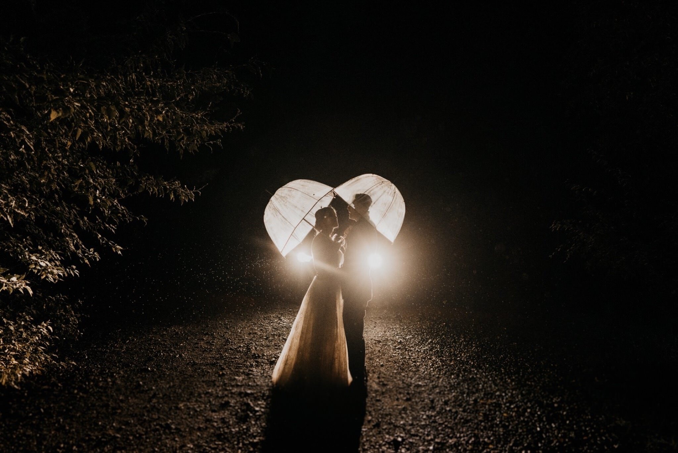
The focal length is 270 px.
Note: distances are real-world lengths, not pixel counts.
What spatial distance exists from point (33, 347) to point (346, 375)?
3468mm

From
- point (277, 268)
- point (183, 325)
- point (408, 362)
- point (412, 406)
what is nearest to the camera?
point (412, 406)

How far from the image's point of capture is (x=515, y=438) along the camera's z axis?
2.45 metres

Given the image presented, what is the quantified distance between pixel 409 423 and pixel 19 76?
13.4 feet

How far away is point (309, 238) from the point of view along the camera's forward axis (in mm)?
3566

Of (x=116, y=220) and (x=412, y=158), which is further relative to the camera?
(x=412, y=158)

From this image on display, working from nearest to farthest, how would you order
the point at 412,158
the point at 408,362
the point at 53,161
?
1. the point at 53,161
2. the point at 408,362
3. the point at 412,158

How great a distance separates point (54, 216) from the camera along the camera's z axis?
295 centimetres

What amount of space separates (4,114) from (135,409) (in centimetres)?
276

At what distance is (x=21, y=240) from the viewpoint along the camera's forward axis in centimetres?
287

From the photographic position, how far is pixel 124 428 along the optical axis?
8.21ft

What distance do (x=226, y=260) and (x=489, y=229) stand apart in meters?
6.74

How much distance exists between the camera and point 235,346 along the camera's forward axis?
4074 millimetres

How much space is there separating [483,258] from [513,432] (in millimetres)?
4644

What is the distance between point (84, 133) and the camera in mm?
2377

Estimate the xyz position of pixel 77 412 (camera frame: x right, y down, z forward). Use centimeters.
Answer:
(-254, 180, 265)

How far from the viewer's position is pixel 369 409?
9.18 feet

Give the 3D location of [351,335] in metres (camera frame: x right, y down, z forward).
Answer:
(0.15, 1.30, 3.28)

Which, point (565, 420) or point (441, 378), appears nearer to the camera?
point (565, 420)

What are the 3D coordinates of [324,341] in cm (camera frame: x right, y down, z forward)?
(-15, 116, 277)

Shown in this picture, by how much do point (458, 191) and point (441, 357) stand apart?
16.8 feet

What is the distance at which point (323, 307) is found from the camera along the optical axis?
2.87m

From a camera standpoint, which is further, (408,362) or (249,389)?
(408,362)
